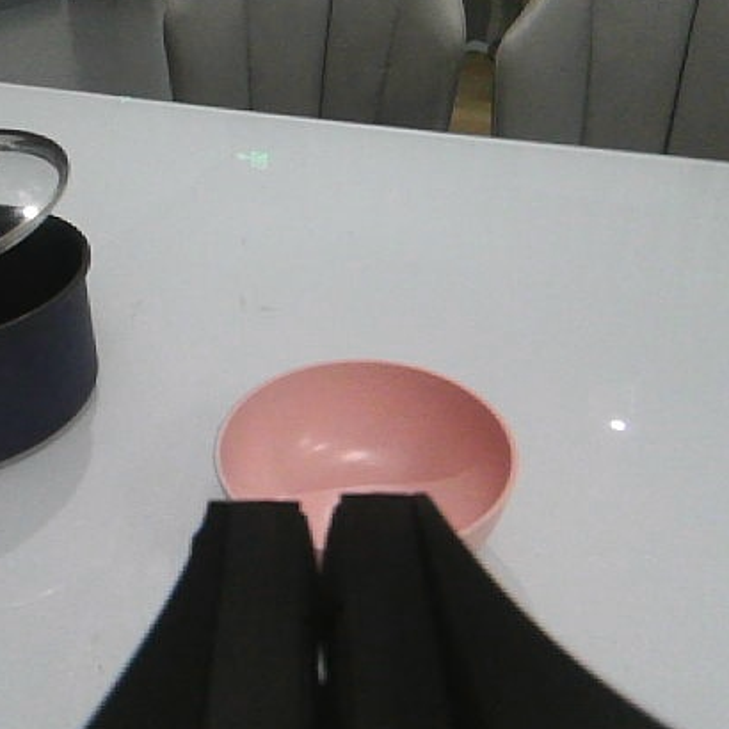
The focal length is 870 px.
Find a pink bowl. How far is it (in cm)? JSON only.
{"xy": [326, 432], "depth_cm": 45.0}
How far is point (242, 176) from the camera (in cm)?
81.3
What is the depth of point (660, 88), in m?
1.24
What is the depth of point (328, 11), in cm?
141.5
